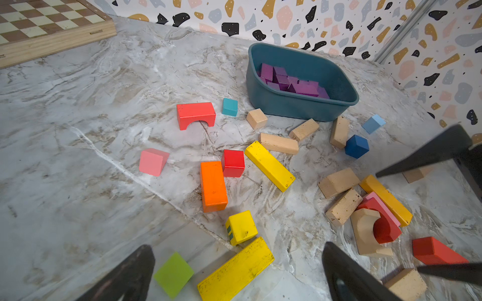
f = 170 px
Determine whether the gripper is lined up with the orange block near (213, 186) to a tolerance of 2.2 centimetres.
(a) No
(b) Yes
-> a
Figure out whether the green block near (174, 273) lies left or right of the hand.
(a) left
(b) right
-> a
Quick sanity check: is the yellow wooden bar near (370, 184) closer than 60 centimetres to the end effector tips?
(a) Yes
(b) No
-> a
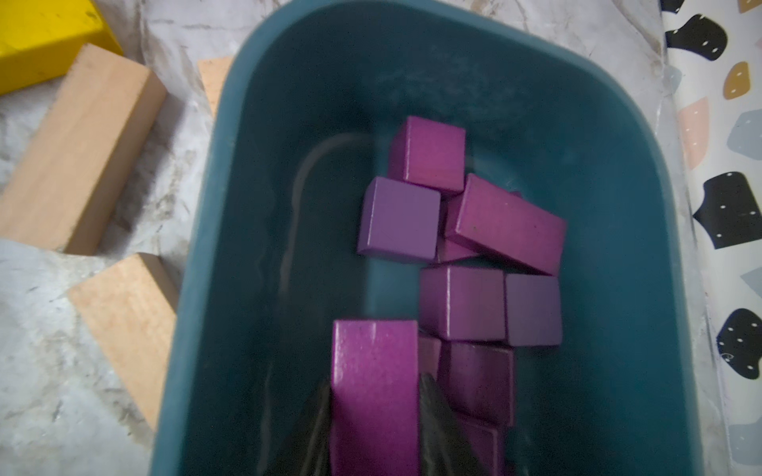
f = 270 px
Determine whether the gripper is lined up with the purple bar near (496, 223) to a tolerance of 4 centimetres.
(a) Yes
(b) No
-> b
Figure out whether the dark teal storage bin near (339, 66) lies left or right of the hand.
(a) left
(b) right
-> a
